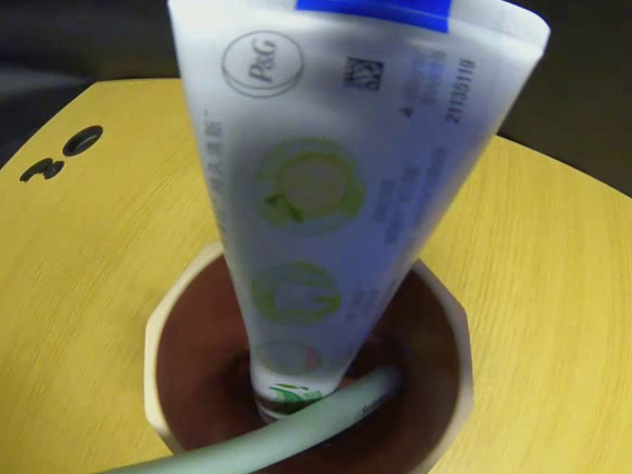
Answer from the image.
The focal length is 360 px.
What's the 3D distance the white toothpaste tube at (347,161) to the spot at pixel (140,269) in inches? around 8.8 in
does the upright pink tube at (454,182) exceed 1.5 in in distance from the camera upright pink tube not found
